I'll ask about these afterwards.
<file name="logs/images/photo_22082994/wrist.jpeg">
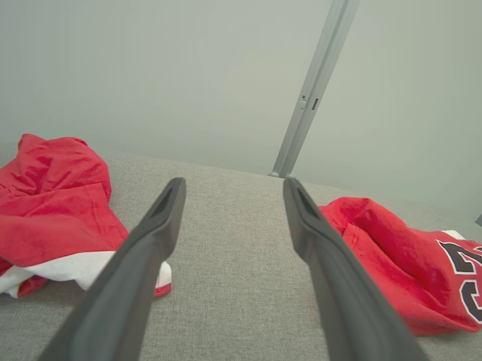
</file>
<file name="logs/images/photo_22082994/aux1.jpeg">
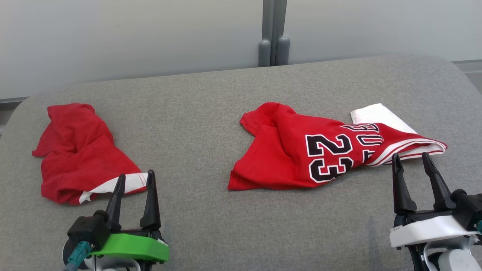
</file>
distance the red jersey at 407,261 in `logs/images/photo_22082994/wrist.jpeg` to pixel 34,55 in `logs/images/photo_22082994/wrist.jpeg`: 86 cm
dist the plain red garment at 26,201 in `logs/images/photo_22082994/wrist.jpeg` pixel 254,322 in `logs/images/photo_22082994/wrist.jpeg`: 24 cm
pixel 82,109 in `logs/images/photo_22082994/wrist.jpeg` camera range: 64 cm
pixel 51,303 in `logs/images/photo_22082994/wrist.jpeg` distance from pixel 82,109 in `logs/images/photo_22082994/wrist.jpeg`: 62 cm
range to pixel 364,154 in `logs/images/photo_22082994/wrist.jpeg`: 87 cm
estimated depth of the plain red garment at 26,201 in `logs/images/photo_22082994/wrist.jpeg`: 21 cm
